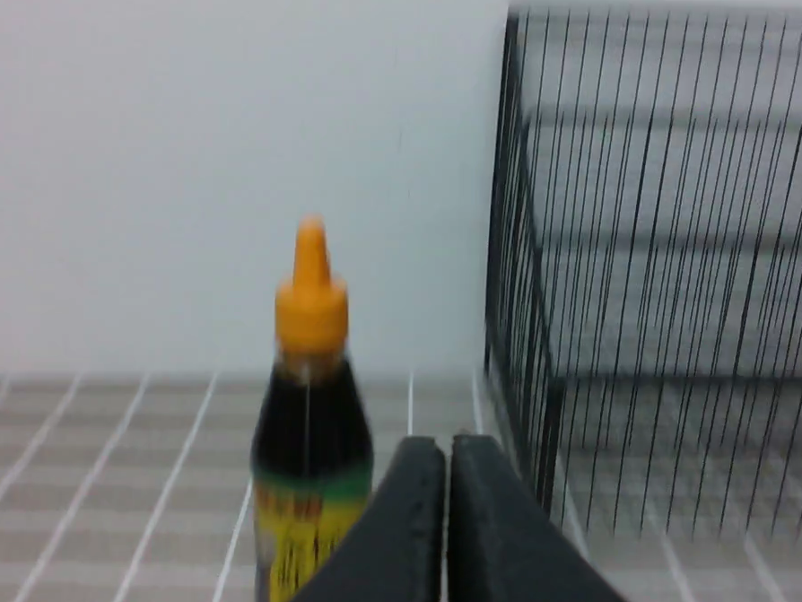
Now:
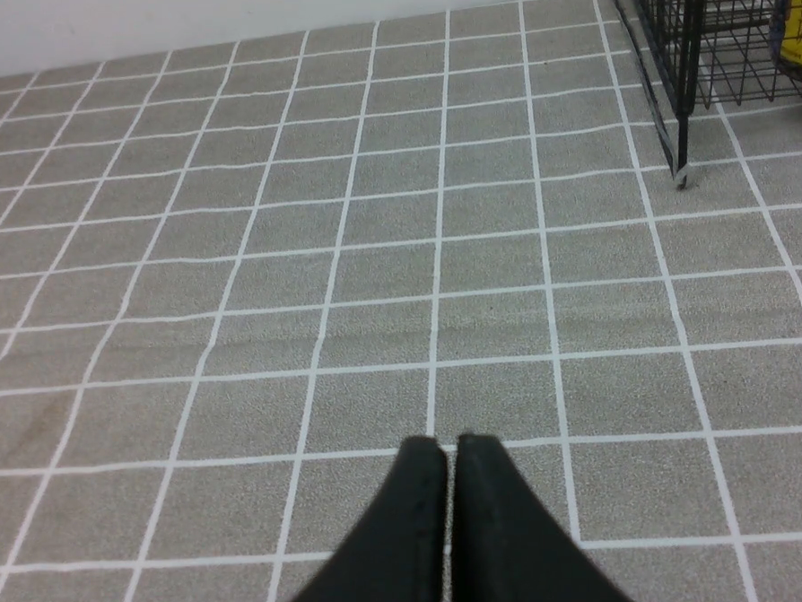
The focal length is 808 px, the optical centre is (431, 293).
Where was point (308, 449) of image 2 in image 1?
out of view
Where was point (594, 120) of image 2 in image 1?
hidden
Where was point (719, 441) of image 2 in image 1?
out of view
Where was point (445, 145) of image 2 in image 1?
hidden
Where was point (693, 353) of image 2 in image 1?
out of view
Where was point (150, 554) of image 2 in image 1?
out of view
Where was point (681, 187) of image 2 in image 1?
hidden
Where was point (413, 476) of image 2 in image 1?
on the gripper
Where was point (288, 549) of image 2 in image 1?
out of view
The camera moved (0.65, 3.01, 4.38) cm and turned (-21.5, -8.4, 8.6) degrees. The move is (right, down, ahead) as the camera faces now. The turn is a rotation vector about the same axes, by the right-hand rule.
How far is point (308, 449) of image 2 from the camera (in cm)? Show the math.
Same point in image 1: out of view, so can't triangulate
Estimated depth ≈ 31.5 cm
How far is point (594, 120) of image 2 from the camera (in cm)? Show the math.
Same point in image 1: hidden, so can't triangulate
Estimated depth ≈ 45.6 cm
